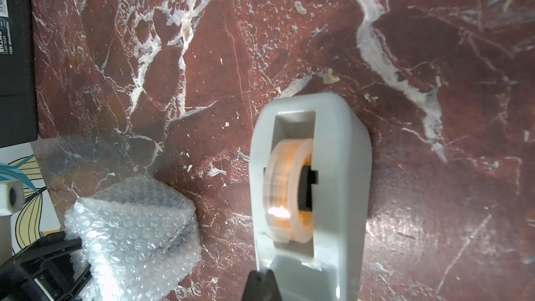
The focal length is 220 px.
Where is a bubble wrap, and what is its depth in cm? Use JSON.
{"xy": [135, 225], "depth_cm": 20.3}
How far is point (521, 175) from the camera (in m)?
0.11
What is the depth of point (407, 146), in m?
0.14
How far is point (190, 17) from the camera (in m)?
0.20
